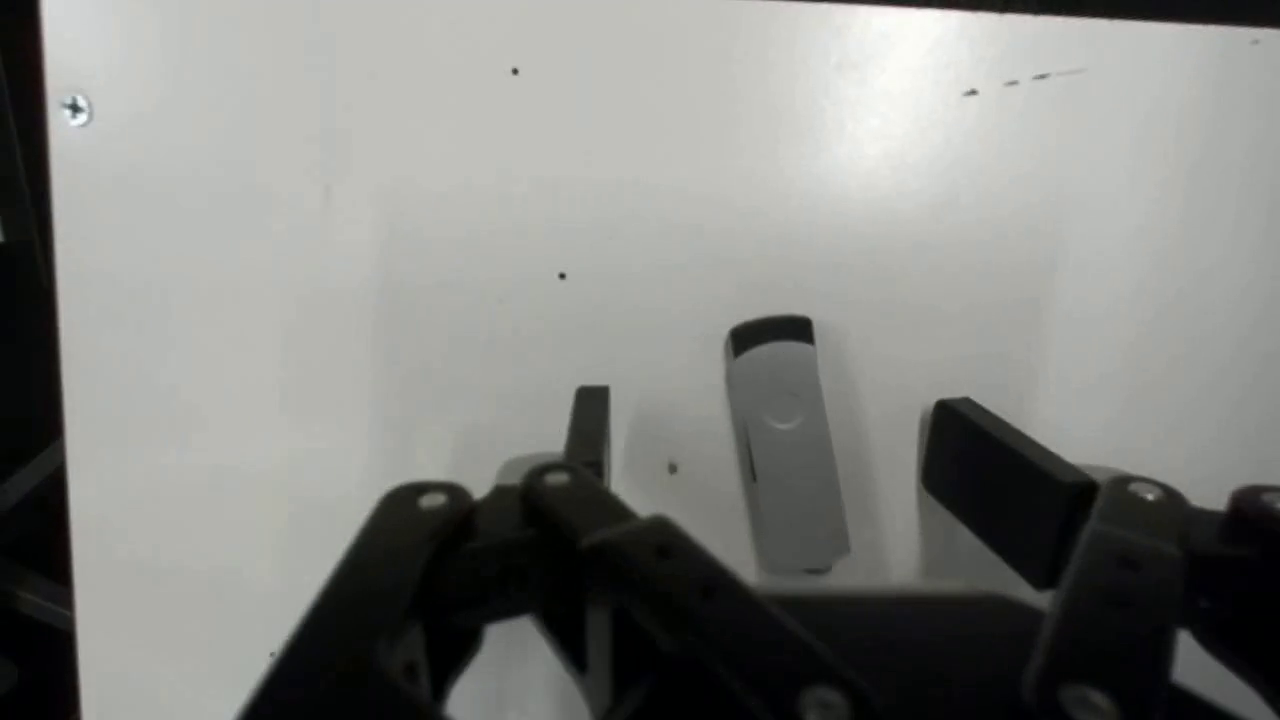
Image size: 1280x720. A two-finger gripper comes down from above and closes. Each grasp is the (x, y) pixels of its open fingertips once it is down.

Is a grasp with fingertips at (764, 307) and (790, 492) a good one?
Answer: No

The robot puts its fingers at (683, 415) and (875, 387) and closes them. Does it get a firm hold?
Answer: Yes

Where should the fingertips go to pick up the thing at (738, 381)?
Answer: [[689, 452], [885, 432]]

